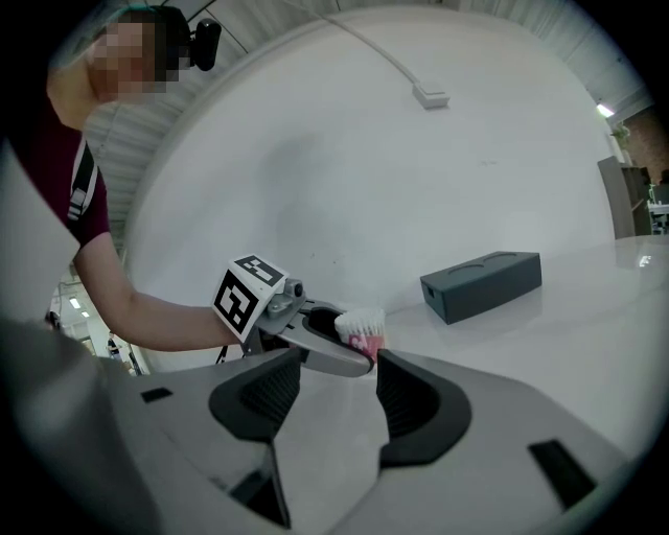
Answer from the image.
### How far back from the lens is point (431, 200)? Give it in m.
Estimated at 0.36 meters.

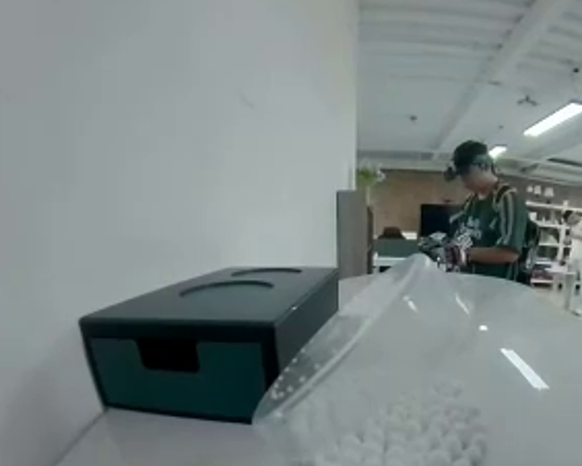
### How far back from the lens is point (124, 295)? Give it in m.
Estimated at 0.26 meters.

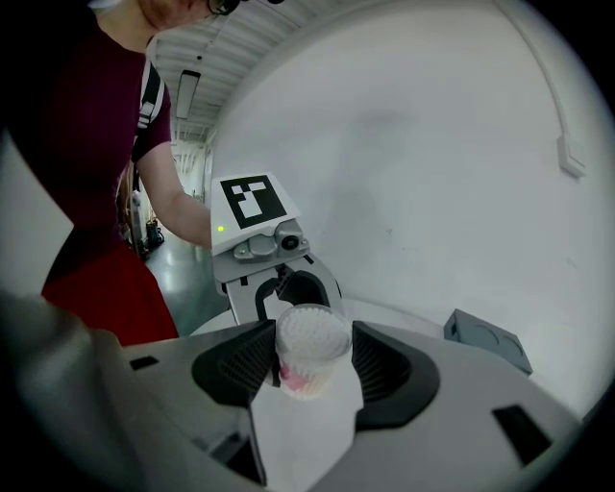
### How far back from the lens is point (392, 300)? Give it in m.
Estimated at 0.41 meters.

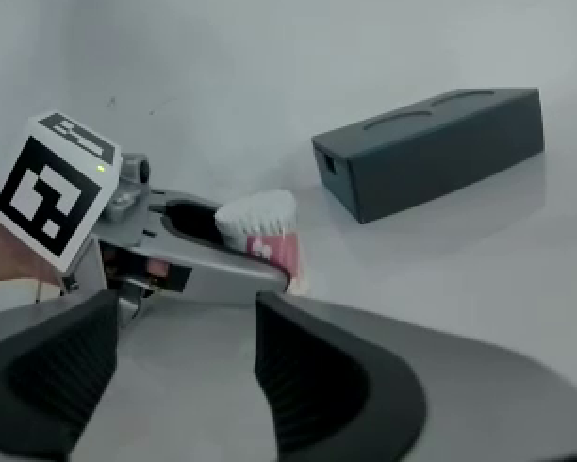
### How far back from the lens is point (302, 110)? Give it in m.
Estimated at 0.38 meters.

